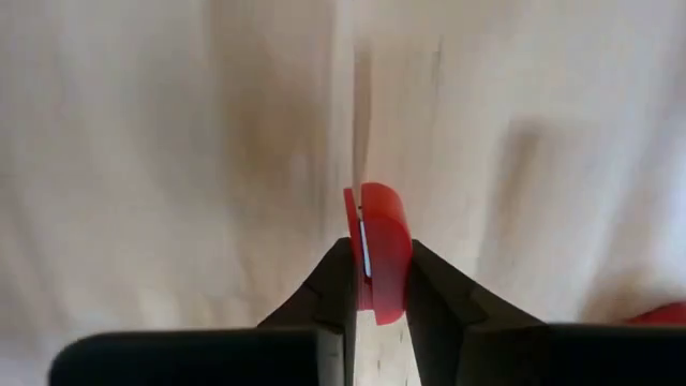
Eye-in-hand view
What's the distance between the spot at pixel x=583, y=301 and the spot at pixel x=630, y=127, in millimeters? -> 70
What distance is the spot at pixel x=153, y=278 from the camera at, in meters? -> 0.141
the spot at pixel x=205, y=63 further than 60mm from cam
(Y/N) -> Y
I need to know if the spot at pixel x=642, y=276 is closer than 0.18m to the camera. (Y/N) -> Y
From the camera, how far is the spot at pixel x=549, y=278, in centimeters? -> 13.3
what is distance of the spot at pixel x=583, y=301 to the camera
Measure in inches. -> 5.4
